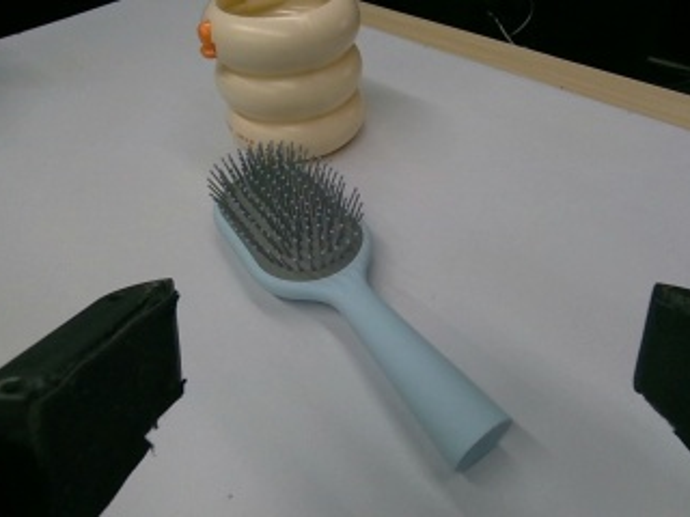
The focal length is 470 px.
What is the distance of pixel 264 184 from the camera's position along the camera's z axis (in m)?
0.276

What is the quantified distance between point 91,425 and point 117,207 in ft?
0.946

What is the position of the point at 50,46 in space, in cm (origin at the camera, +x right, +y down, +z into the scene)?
(-32.0, -23.2, 51.6)

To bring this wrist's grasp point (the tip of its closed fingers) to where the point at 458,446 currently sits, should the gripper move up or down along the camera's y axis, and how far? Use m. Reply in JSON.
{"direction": "down", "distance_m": 0.063}

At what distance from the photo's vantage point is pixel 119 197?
33.1 centimetres

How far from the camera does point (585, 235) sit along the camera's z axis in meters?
0.274

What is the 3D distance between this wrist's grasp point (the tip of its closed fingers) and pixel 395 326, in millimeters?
107

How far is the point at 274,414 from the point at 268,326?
5.0 cm

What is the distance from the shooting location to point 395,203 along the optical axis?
0.305m

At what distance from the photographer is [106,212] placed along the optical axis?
12.64 inches

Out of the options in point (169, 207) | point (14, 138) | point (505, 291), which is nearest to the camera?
point (505, 291)

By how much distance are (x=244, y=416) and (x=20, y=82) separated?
438mm

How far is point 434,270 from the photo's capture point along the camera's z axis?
26.5 cm

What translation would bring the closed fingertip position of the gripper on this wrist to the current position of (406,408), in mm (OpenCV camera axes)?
(16, 59, 99)

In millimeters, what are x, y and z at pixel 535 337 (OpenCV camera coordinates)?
(95, 39, 230)

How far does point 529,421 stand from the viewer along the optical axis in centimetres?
20.2

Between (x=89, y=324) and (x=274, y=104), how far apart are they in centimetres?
25.3

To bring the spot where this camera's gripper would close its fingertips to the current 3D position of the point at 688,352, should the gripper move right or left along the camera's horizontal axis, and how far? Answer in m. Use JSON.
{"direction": "right", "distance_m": 0.038}

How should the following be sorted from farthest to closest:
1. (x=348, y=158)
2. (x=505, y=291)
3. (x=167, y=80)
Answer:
(x=167, y=80)
(x=348, y=158)
(x=505, y=291)

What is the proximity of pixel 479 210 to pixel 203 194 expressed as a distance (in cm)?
18.6

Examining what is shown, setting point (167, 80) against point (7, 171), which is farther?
point (167, 80)

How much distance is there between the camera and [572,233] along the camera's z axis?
276 millimetres

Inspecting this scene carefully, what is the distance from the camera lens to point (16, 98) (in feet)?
1.447

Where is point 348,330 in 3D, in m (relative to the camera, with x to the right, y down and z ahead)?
(0.002, 0.037, 0.242)

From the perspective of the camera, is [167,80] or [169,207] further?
[167,80]

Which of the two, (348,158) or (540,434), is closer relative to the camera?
(540,434)

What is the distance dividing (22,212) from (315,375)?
0.249 m
